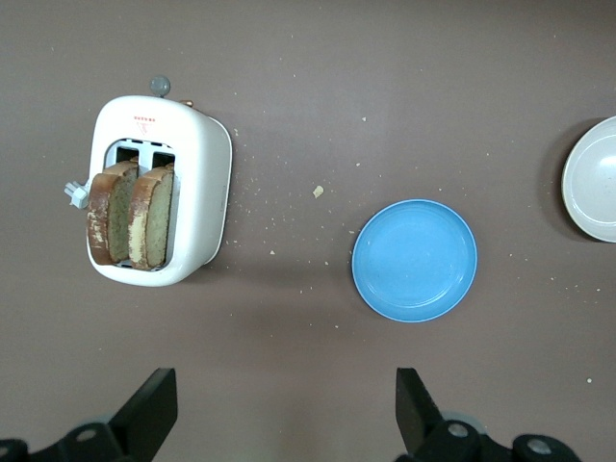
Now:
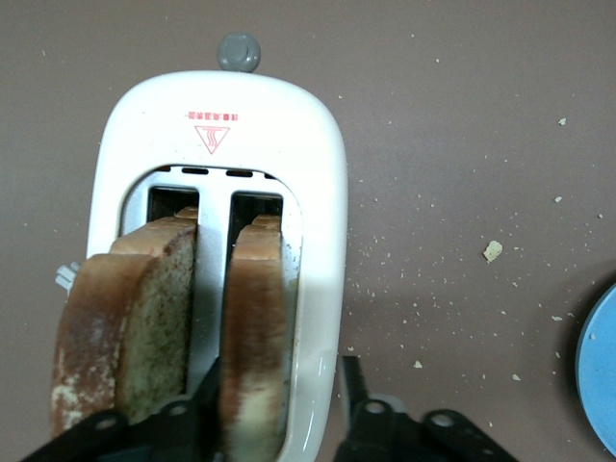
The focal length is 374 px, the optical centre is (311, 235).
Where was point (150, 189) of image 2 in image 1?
[117, 147]
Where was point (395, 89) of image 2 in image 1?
[268, 91]
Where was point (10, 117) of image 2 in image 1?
[30, 88]
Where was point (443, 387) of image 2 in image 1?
[286, 266]
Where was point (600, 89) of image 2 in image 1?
[386, 101]
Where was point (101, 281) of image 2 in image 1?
[100, 182]
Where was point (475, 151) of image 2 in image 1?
[313, 132]
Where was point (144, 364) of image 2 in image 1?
[115, 212]
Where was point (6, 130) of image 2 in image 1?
[28, 96]
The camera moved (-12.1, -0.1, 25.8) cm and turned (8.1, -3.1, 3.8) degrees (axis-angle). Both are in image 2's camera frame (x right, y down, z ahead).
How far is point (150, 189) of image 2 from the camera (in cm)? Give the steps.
Match in image 1: (117, 147)
Lens distortion: small
Corrected for the turn = (117, 147) rotated by (-8.1, 3.1, -3.8) degrees = (142, 215)
Parallax in y = 215 − 189 = 26 px
Pixels from centre = 215 − 235 = -20 px
Depth = (focal length × move down − pixels from centre × move ahead) / parallax = (374 × (-0.1) − (-20) × 25.8) / 26 = (-37.4 − (-516)) / 26 = 478.6 / 26 = 18.4 cm
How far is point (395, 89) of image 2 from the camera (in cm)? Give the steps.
Match in image 1: (268, 91)
Lens distortion: small
Corrected for the turn = (268, 91) rotated by (-8.1, 3.1, -3.8) degrees = (282, 152)
Parallax in x = 282 − 395 = -113 px
Pixels from centre = 282 − 311 = -29 px
Depth = (focal length × move right − pixels from centre × move ahead) / parallax = (374 × (-12.1) − (-29) × 25.8) / (-113) = (-4525.4 − (-748.2)) / (-113) = -3777.2 / (-113) = 33.4 cm
